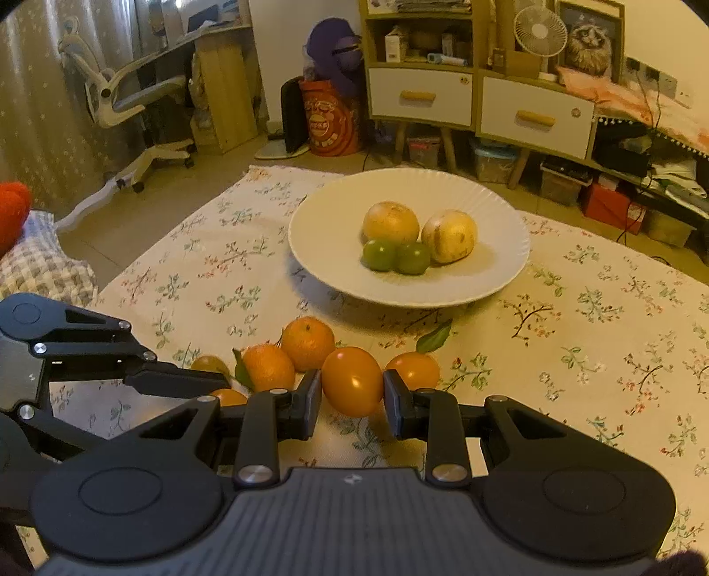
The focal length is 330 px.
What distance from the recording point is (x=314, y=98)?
114.3 cm

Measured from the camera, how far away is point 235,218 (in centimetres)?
38.0

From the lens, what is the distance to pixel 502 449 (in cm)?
6.5

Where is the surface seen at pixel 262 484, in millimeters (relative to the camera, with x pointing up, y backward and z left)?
(-32, -51, 16)

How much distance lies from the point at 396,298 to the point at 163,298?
231 millimetres

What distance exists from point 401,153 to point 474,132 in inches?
11.55

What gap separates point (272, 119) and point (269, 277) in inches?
66.19

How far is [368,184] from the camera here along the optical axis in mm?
341

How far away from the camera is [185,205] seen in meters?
1.198

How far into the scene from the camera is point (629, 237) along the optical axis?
2.585 feet

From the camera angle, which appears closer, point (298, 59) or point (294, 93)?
point (294, 93)

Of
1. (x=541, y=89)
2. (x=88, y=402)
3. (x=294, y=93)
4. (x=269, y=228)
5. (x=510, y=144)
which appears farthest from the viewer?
(x=294, y=93)

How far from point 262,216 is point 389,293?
0.696 feet

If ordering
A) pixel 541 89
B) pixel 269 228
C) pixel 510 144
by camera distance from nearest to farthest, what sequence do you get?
pixel 269 228, pixel 541 89, pixel 510 144

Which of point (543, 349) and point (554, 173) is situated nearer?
point (543, 349)

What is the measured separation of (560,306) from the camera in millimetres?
240

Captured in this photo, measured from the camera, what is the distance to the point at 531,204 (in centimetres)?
94.3

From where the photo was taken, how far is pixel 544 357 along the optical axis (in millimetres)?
209

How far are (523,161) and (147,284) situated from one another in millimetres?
1107

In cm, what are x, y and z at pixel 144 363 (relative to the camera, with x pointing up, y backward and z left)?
(-3.2, -14.1, 10.5)

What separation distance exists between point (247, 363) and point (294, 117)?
132.0 cm

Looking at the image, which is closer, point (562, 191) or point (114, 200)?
point (562, 191)

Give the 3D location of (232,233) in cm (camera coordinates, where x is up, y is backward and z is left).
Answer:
(7.7, -35.5, 13.6)
